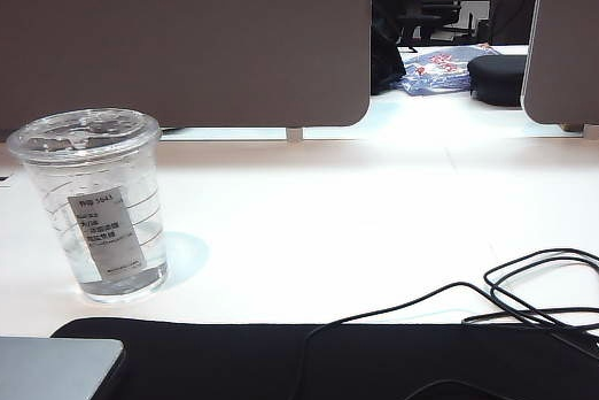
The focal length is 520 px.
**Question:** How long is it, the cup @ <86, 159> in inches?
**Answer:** approximately 5.5 in

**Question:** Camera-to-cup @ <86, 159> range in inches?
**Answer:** approximately 13.0 in

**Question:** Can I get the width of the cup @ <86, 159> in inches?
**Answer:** approximately 3.0 in

